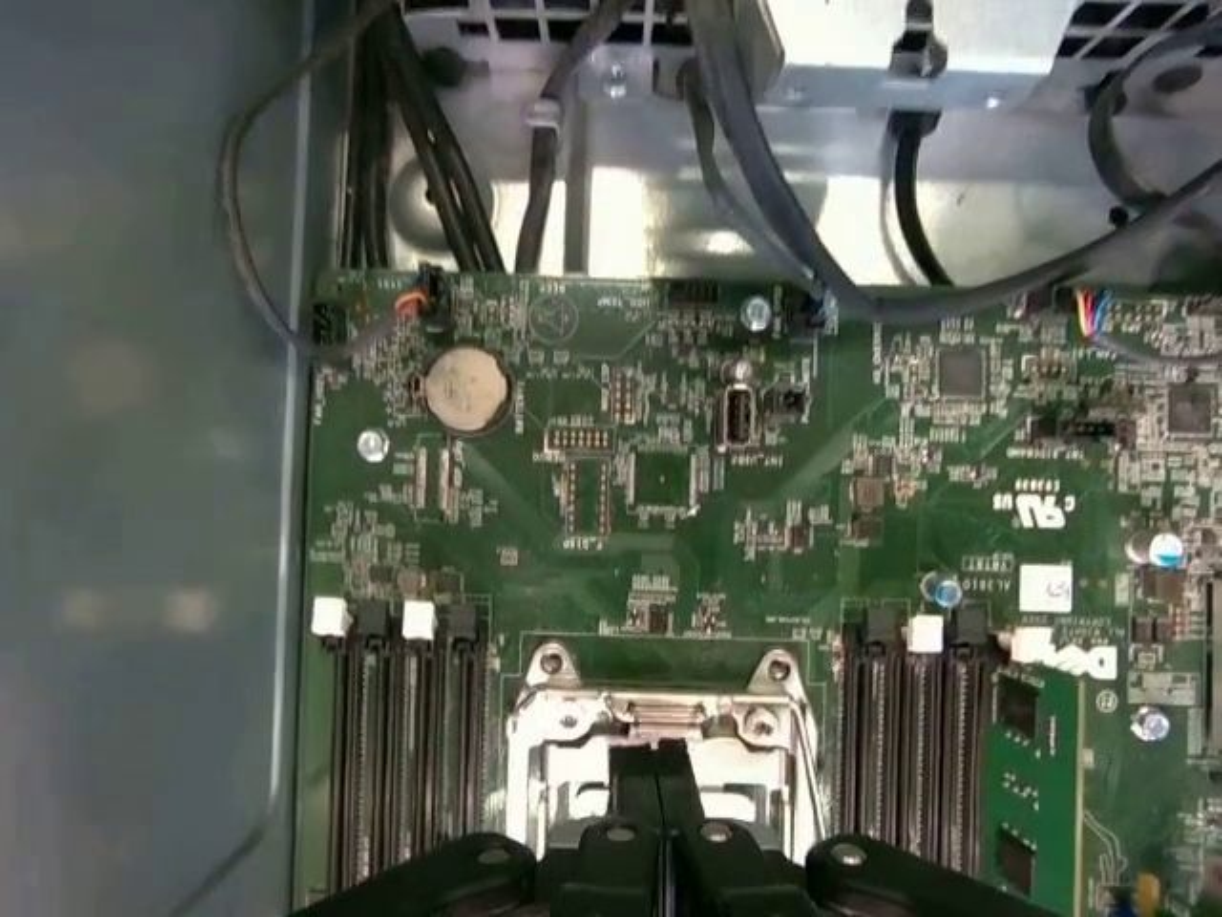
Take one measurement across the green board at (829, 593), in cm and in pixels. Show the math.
True size ≈ 22.4 cm
Edge pixels: (306, 585), (1208, 599)
Size in pixels = √((1208 − 306)² + (599 − 585)²) = 902 px
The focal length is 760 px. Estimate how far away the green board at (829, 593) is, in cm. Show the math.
Depth = focal length × true size / size in pixels = 760 × 22.4 / 902 = 18.9 cm
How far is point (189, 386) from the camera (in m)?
0.140
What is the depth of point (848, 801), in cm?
18.3
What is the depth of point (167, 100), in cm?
13.0
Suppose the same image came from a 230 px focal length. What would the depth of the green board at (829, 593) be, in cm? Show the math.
Depth = focal length × true size / size in pixels = 230 × 22.4 / 902 = 5.7 cm
